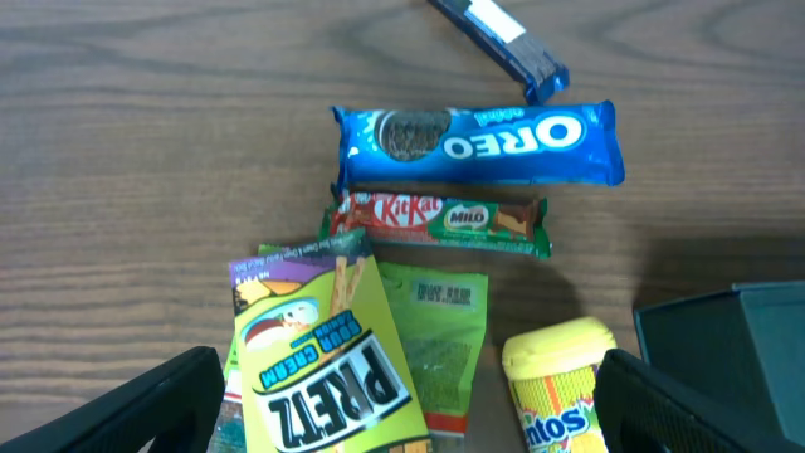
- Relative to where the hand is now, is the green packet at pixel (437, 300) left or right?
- Right
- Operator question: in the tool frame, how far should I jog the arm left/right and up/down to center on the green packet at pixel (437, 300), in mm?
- Right: 19 mm, then down: 75 mm
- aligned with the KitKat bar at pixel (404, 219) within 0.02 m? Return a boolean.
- False
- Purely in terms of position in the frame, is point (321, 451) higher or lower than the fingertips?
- Lower
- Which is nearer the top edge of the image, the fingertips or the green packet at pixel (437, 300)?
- The green packet at pixel (437, 300)
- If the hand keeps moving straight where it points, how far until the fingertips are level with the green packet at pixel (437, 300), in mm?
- 130 mm
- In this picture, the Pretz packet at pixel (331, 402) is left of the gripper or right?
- Left
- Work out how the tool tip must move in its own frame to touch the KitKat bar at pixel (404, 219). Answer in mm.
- Left: 1 mm, then down: 31 mm, then forward: 150 mm
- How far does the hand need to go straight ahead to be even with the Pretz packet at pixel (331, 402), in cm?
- 6.3 cm
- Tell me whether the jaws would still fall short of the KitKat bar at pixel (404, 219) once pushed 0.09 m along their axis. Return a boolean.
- True
